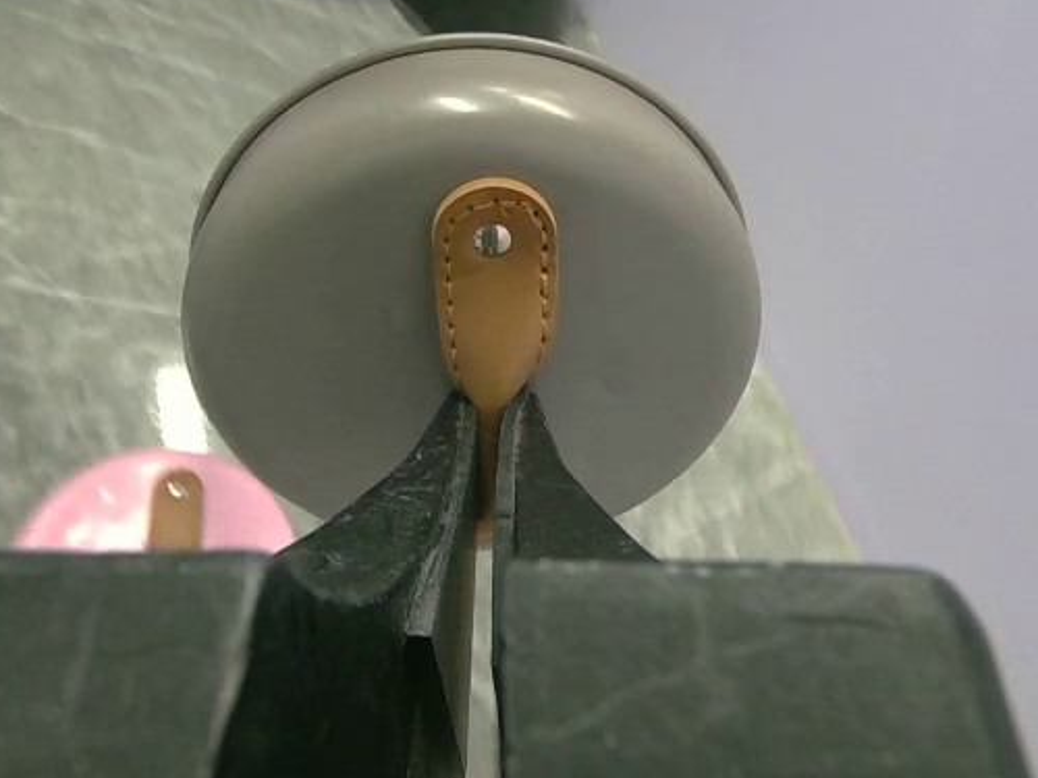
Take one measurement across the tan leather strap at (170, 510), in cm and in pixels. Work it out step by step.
Actual size ~ 1.9 cm
Endpoints: (150, 510), (202, 510)
Size in the image = 202 - 150 = 52 px
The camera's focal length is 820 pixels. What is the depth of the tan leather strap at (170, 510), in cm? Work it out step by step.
Depth = focal length * actual size / size in the image = 820 * 1.9 / 52 = 30.0 cm
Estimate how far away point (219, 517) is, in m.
0.32
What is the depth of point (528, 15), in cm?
18.6
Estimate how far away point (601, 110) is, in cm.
12.7
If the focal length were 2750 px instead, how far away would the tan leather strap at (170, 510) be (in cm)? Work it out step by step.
Depth = focal length * actual size / size in the image = 2750 * 1.9 / 52 = 100.5 cm
